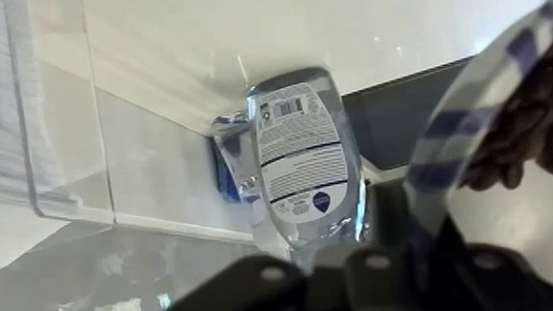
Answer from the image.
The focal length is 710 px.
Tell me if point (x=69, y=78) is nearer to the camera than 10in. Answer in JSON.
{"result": false}

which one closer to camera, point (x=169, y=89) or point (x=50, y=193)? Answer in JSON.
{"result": "point (x=50, y=193)"}

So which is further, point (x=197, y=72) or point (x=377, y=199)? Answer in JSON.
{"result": "point (x=197, y=72)"}

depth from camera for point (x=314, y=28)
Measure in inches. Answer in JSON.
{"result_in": 21.2}

